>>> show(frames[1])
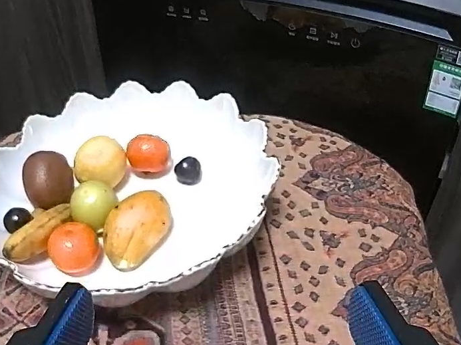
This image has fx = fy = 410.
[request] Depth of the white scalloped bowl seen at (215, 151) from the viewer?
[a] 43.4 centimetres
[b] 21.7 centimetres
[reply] a
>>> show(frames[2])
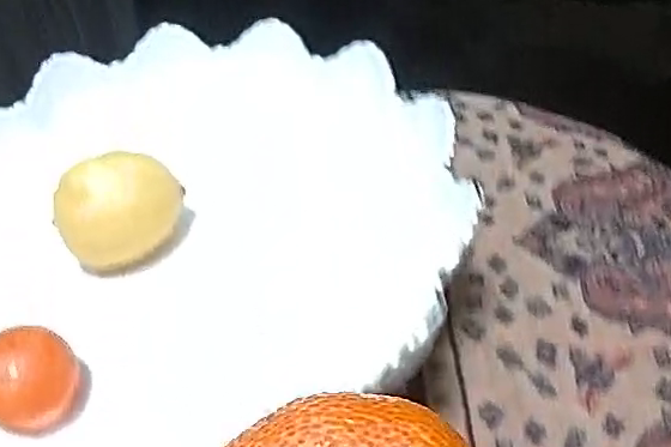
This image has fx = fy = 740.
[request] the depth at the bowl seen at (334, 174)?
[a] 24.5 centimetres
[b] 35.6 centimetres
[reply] b
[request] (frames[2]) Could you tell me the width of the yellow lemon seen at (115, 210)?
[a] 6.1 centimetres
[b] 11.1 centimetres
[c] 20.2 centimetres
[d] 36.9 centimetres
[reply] a
